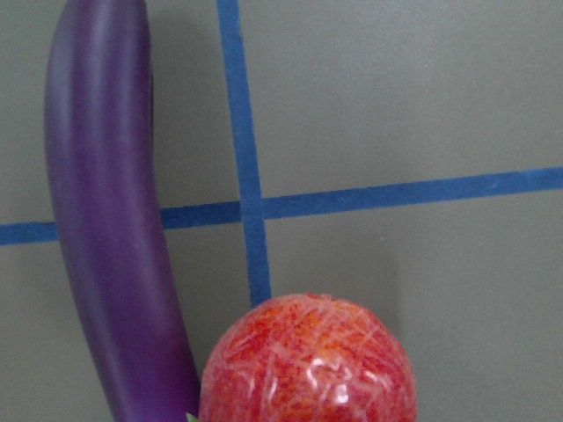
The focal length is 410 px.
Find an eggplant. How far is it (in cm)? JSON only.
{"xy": [106, 221], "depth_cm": 15.5}
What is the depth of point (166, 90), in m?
0.191
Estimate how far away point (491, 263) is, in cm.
18.2
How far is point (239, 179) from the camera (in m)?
0.188
